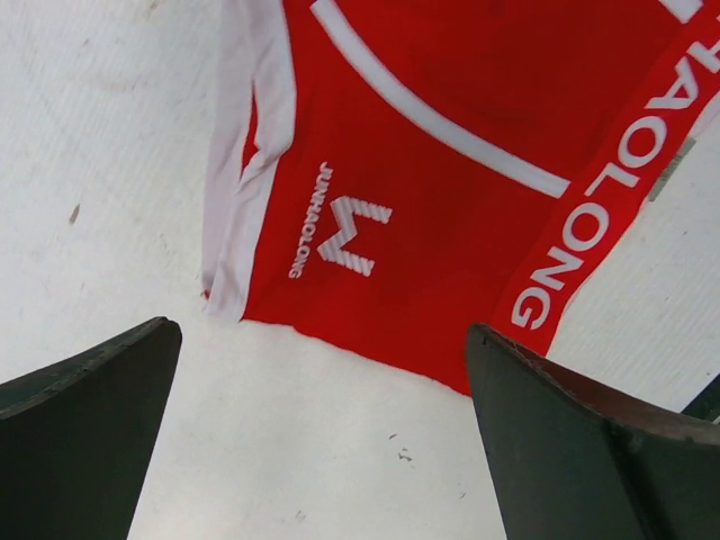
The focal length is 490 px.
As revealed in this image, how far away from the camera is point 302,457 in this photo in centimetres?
30.2

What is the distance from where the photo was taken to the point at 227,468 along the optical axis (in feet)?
1.01

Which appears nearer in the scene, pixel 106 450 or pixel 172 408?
pixel 106 450

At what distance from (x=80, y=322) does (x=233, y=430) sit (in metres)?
0.12

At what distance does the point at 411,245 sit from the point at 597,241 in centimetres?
9.3

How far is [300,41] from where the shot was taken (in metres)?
0.23

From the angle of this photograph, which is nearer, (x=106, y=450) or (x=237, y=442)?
(x=106, y=450)

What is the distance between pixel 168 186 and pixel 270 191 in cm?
5.7

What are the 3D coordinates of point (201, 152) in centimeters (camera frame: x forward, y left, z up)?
(25.3, 8.3, 6.2)

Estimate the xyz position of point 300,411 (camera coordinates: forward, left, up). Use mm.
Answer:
(292, 36, -86)

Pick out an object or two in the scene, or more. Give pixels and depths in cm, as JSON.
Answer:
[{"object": "red underwear", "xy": [447, 203], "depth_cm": 24.8}]

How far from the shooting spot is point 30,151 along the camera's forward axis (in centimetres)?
25.8

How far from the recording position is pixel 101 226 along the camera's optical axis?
0.27 metres

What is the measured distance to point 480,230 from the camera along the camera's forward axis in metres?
0.25

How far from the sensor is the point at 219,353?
286 mm

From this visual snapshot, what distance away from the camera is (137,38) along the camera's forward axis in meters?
0.24

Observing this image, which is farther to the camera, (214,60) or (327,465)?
(327,465)

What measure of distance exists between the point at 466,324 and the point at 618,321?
0.08m
